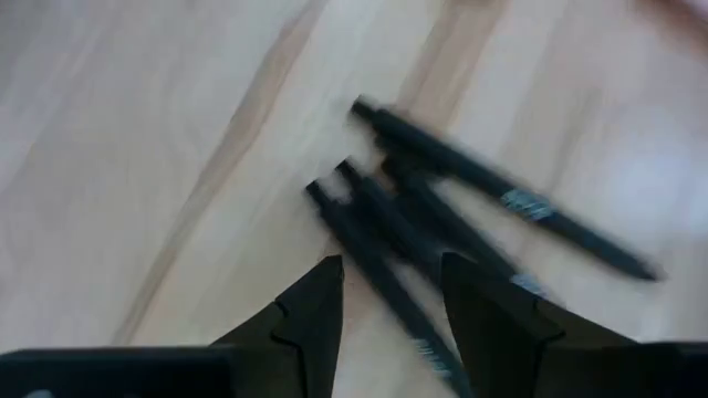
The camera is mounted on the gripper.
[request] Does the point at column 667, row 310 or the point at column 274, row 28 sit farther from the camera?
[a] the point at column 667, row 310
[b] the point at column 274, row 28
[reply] [a]
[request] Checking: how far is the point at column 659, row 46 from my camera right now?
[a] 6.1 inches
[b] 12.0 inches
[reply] [a]
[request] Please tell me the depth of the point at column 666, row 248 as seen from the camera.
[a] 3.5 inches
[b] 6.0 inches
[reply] [b]
